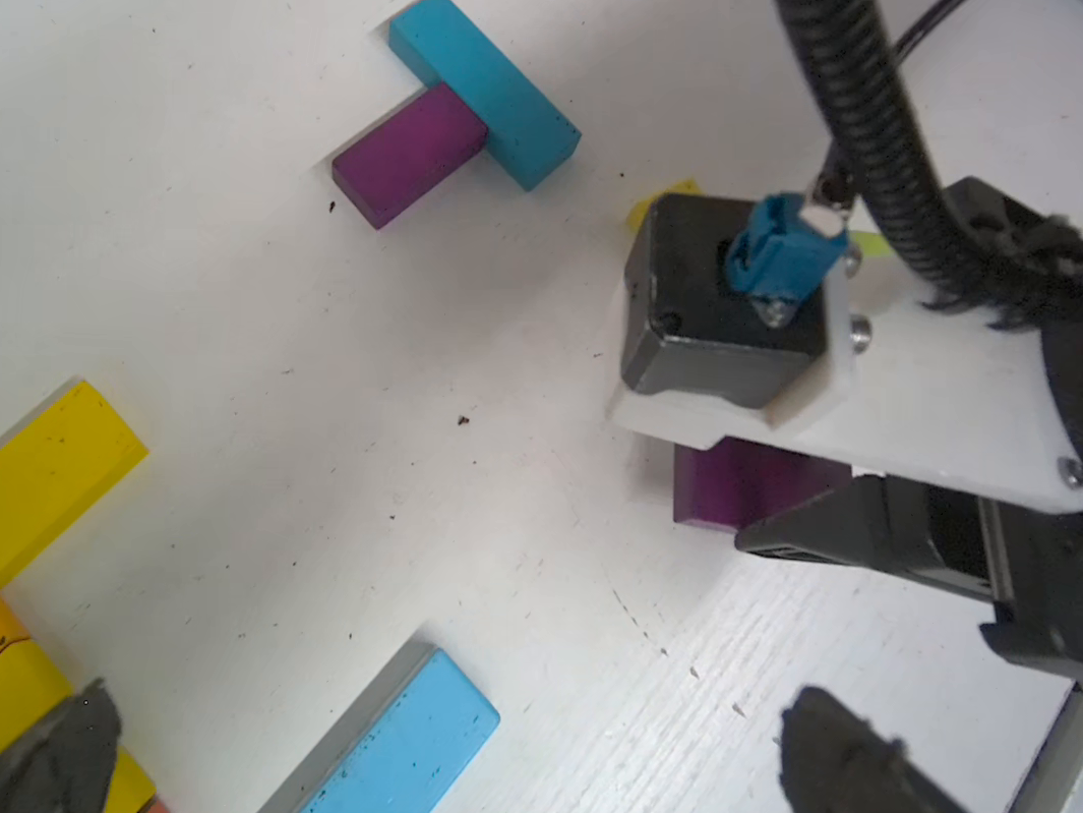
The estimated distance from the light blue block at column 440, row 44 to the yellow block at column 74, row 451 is 8 in.
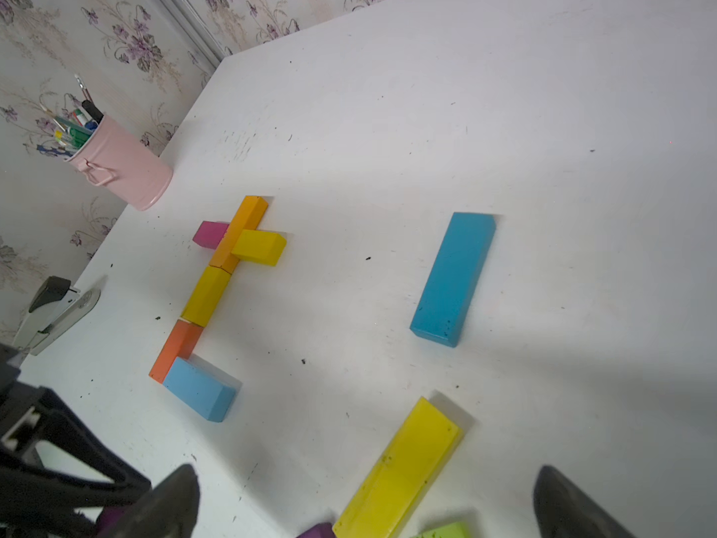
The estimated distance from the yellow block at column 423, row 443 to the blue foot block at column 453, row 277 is 4 in.
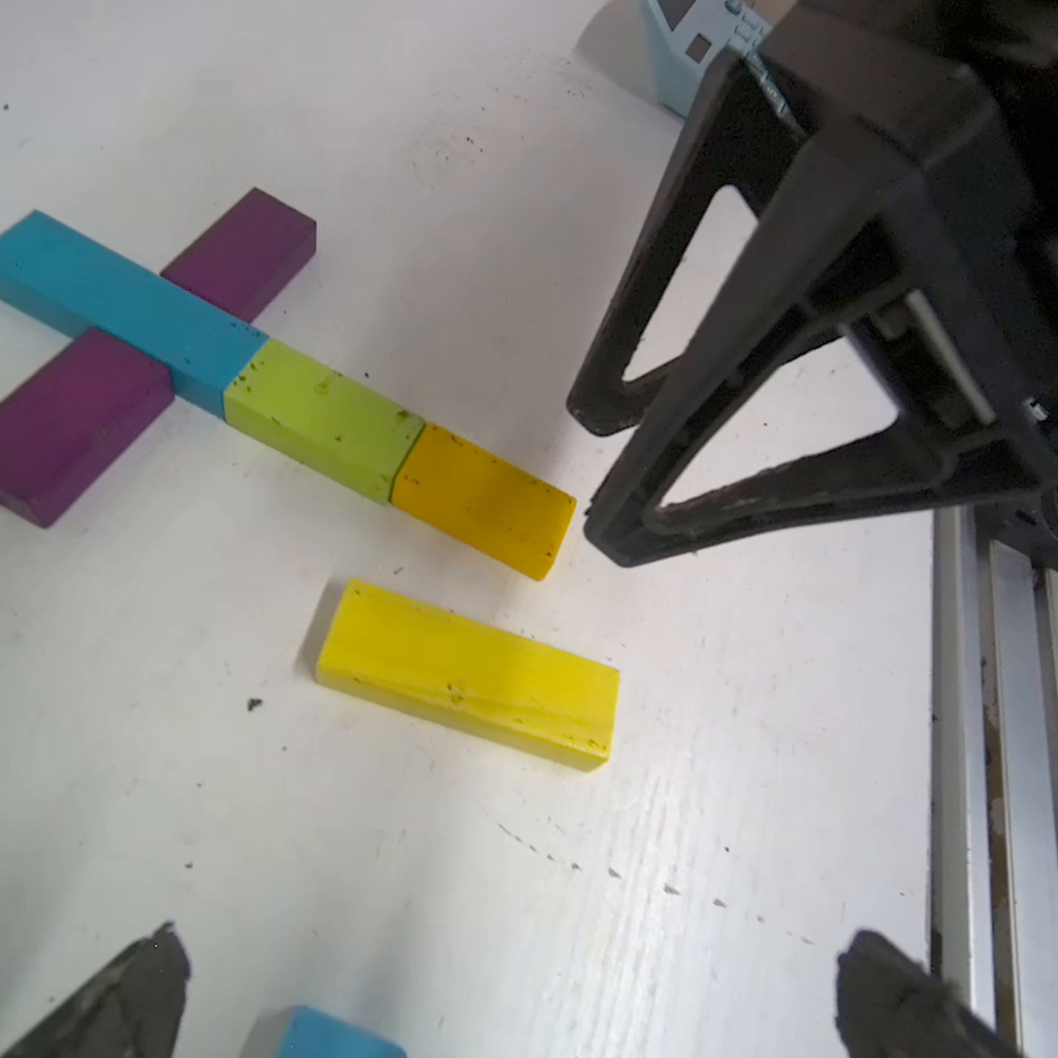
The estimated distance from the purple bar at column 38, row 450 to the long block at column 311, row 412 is 3 in.
